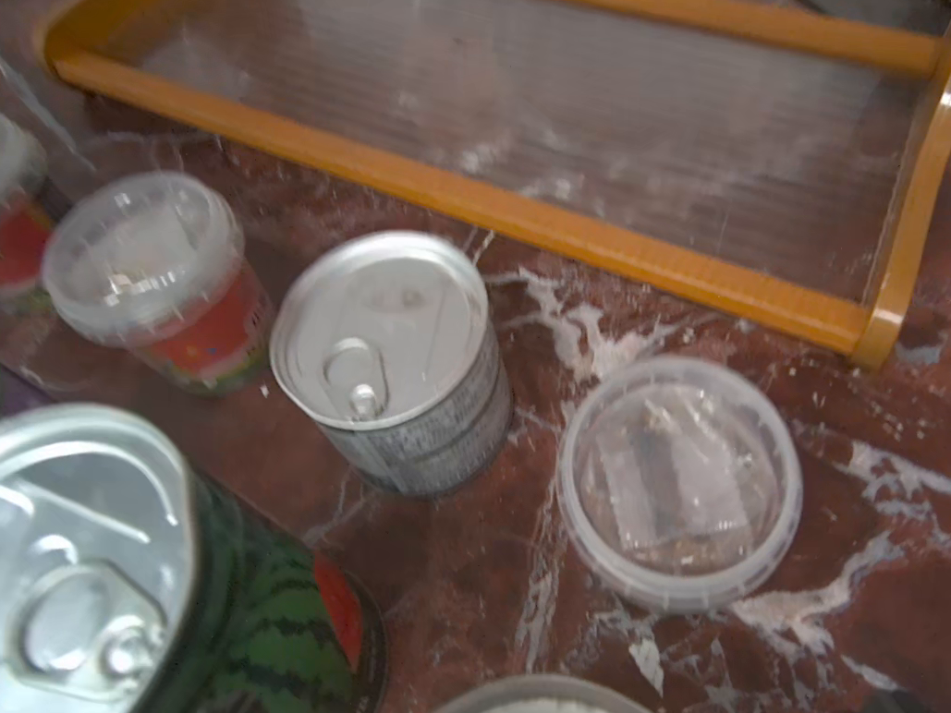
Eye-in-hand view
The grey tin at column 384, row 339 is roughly 0.07 m across.
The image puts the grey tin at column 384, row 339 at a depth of 0.22 m.
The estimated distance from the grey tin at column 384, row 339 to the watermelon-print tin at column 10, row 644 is 0.12 m.
